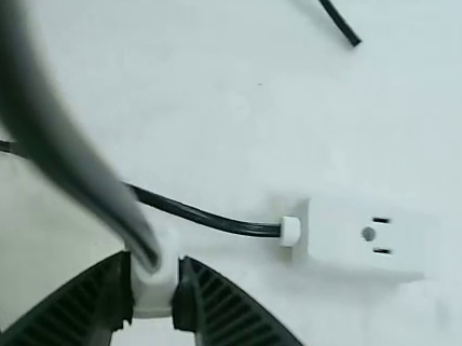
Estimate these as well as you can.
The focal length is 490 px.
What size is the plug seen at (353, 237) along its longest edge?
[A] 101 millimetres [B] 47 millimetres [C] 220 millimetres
B
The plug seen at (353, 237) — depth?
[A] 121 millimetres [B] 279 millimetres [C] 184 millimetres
C
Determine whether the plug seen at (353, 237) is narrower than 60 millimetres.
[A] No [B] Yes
B
